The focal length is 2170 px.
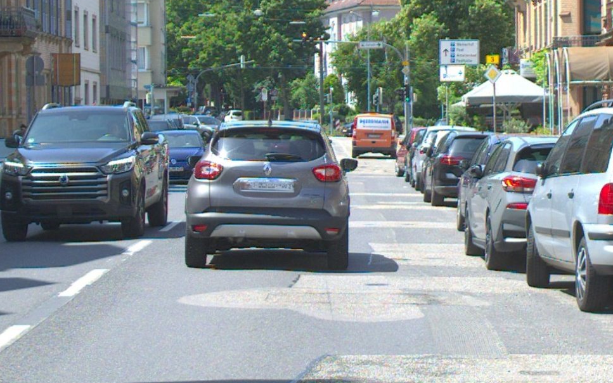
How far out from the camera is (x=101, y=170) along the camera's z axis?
29264mm

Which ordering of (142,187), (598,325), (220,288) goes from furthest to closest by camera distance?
1. (142,187)
2. (220,288)
3. (598,325)

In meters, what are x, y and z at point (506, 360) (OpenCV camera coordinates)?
(1.34, 1.13, 14.65)

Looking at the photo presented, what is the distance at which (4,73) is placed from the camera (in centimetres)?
6762

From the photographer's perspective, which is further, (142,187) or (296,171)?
(142,187)

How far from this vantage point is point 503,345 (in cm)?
1558

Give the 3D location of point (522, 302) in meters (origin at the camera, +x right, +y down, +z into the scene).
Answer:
(1.92, 0.98, 19.37)

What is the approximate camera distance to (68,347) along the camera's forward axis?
50.0ft

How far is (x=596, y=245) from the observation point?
60.3 ft

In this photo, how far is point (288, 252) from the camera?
903 inches

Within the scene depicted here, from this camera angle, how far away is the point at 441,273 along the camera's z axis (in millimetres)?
23292

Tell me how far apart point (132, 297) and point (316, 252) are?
3.90 meters

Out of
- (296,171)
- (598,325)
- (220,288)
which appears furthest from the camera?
(296,171)

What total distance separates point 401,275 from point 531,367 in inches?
339

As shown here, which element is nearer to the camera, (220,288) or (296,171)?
(220,288)

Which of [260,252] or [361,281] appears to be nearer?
[361,281]

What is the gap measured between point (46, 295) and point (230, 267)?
404 cm

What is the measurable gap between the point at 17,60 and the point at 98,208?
42.0 metres

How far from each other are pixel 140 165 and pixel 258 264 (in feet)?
18.2

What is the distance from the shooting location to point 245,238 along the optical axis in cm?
2211

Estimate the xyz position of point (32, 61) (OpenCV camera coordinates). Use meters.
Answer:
(-9.24, -4.37, 73.11)

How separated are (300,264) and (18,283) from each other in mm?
3931

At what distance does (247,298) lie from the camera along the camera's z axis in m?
19.4
